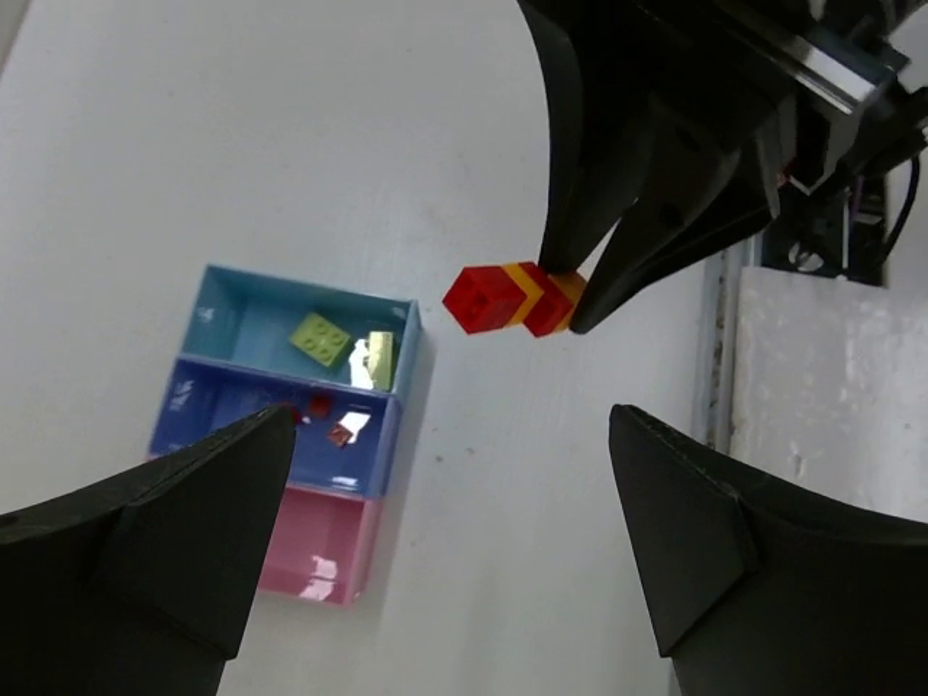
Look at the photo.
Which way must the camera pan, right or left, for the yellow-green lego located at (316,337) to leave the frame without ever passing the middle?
Right
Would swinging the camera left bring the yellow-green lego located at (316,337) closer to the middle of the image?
Yes
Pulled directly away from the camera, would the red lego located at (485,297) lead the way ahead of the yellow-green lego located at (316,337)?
No
